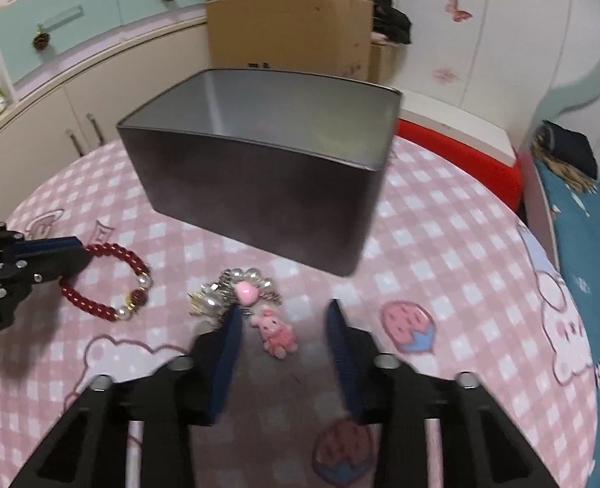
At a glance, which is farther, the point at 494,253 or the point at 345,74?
the point at 345,74

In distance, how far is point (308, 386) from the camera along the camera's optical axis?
0.108 metres

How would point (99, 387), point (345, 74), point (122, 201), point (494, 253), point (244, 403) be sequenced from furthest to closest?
point (345, 74) → point (122, 201) → point (494, 253) → point (244, 403) → point (99, 387)

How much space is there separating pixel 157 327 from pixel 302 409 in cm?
8.1

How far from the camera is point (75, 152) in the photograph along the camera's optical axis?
50.8 centimetres

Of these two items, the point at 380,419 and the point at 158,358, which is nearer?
the point at 380,419

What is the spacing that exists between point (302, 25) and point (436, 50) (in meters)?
0.823

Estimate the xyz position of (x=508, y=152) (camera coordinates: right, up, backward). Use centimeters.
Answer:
(87.9, 37.9, -85.8)

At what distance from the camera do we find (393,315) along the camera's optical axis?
0.129 m

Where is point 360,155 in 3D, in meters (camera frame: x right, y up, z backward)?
(0.044, 0.063, -0.187)

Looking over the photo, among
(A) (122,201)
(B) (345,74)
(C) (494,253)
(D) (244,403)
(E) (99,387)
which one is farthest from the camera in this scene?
(B) (345,74)

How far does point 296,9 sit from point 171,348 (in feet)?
2.468

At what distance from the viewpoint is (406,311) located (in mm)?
130

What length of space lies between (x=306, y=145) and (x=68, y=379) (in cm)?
22.3

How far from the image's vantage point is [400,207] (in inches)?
6.86

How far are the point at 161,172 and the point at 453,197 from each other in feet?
0.647

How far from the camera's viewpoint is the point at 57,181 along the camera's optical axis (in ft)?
0.660

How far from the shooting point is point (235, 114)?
197 mm

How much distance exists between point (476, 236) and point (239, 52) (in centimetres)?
84.4

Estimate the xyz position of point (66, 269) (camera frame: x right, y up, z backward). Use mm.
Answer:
(-144, -16, -125)

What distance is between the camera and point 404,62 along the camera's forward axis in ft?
3.479

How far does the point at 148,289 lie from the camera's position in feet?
0.441

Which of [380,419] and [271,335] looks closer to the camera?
[380,419]
